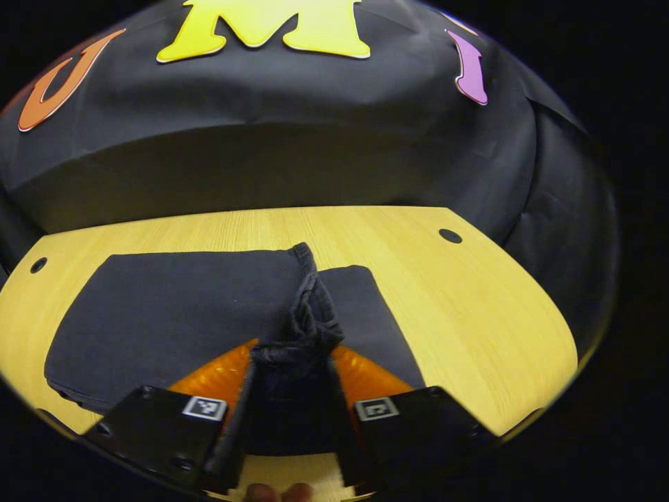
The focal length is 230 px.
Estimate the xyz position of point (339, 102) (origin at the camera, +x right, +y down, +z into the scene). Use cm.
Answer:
(1.7, -23.9, 25.3)

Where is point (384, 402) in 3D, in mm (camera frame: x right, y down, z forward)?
(24, 70, 71)

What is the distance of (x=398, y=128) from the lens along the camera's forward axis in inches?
12.59

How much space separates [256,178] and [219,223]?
0.096 metres

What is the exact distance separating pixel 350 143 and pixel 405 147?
11.3cm

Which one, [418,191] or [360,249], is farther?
[418,191]

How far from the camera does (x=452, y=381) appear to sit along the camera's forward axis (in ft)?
0.507

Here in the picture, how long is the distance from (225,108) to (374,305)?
31.9 cm

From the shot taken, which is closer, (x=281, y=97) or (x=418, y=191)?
(x=281, y=97)

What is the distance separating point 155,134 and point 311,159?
237mm

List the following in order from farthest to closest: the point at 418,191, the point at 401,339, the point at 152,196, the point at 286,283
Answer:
1. the point at 418,191
2. the point at 152,196
3. the point at 286,283
4. the point at 401,339

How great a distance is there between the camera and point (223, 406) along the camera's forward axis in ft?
0.201

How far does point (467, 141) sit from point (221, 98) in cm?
46.0

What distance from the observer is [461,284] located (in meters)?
0.275

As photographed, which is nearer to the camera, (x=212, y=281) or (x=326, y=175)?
(x=212, y=281)

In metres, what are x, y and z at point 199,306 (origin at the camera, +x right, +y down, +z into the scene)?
(-0.125, 0.060, 0.176)

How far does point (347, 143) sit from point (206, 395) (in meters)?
0.369

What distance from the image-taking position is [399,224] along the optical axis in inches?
14.71

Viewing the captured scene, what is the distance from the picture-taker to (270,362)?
0.126 m

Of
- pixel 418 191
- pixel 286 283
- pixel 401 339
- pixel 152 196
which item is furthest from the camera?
pixel 418 191

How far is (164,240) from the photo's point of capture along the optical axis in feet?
0.798

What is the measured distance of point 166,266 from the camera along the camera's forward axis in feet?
0.671

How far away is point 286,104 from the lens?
23.0cm
